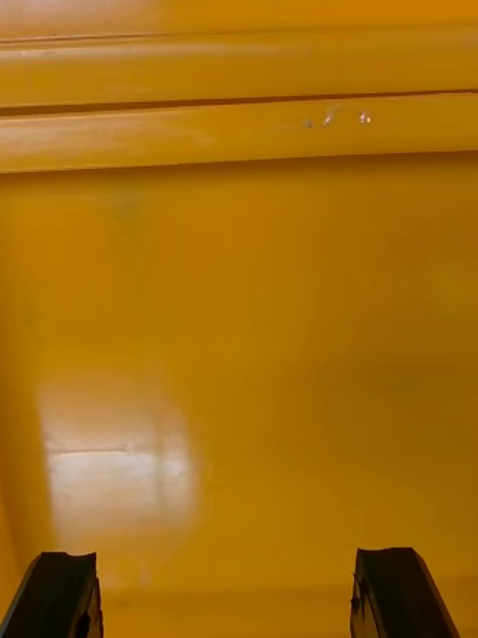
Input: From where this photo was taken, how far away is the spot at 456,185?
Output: 22.4 cm.
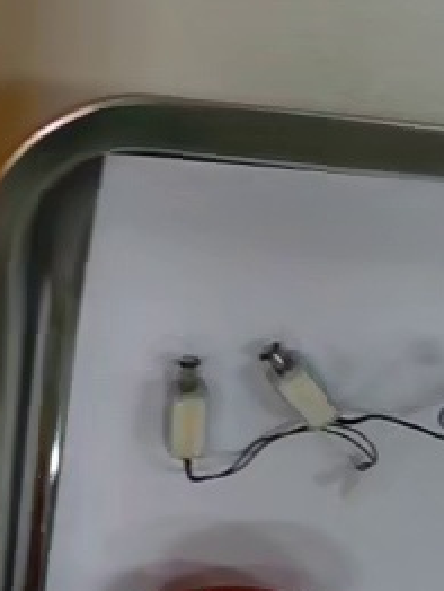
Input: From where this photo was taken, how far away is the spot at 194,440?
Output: 25.2 cm.
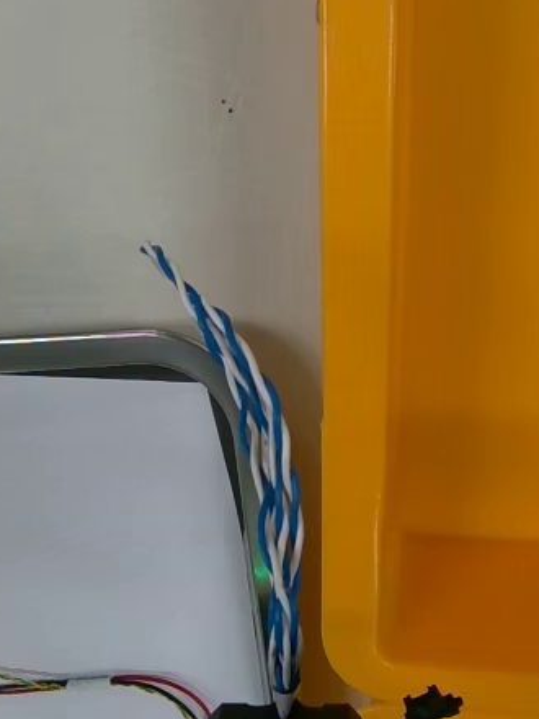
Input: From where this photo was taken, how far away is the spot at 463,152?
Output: 20.1 cm.
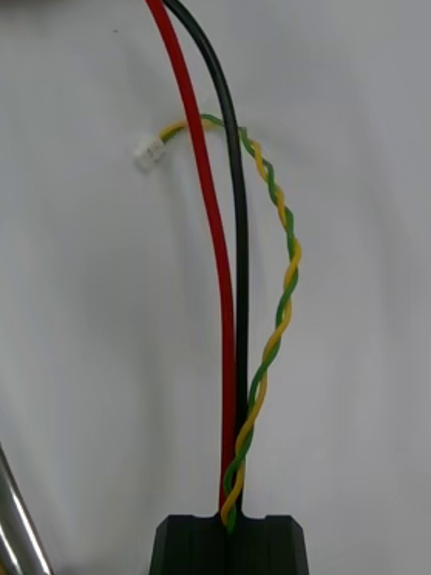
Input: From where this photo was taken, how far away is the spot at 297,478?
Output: 14.7 cm.
